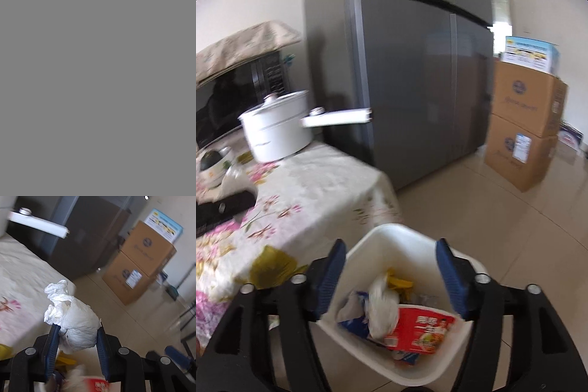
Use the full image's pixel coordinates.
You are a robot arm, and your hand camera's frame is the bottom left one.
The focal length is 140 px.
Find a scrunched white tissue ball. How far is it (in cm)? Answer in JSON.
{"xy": [77, 322], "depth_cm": 10.9}
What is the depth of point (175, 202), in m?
1.671
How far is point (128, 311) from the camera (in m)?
1.038
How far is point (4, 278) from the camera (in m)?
0.291
